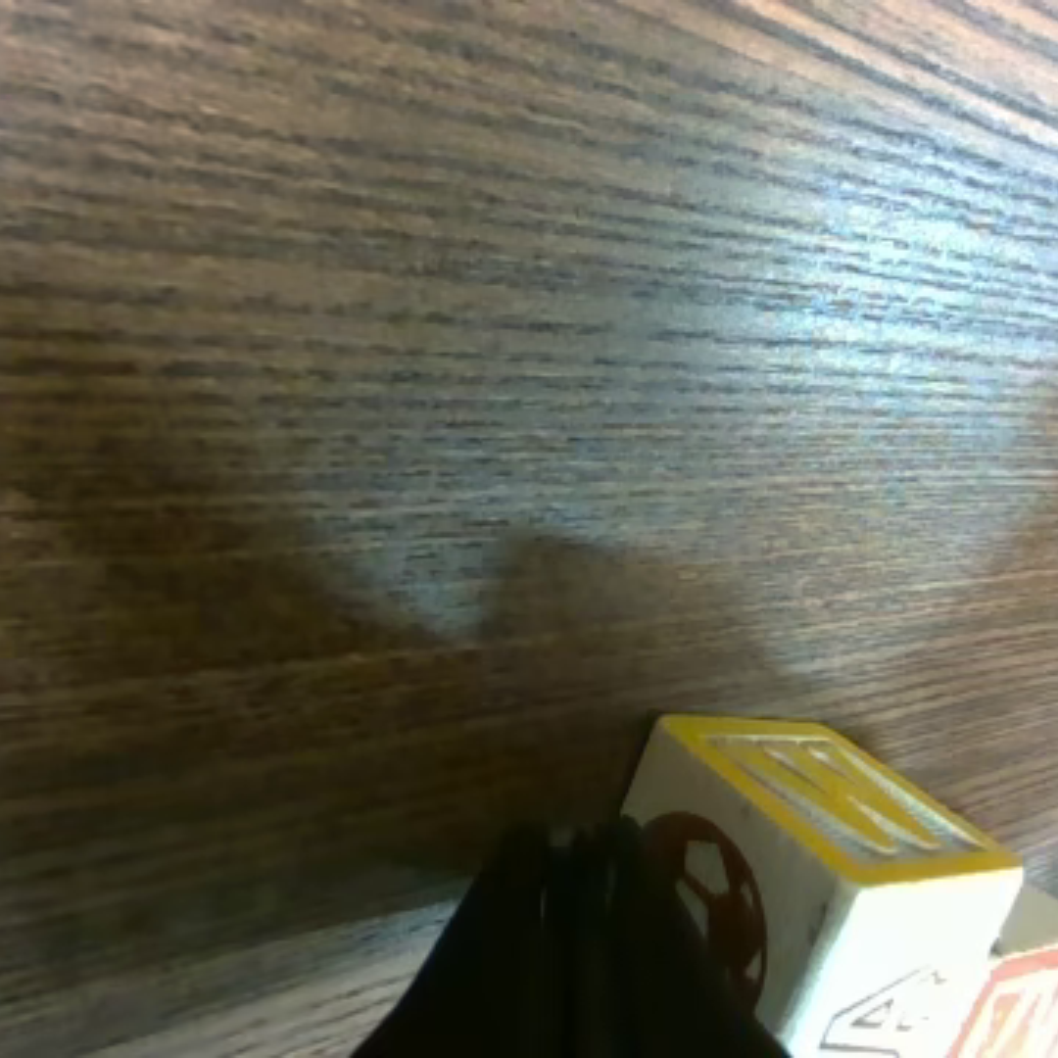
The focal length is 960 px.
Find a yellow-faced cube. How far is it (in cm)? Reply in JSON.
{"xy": [847, 886], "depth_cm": 8.0}
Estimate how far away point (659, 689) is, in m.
0.102
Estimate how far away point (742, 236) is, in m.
0.087
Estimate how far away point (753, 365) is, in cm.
9.3
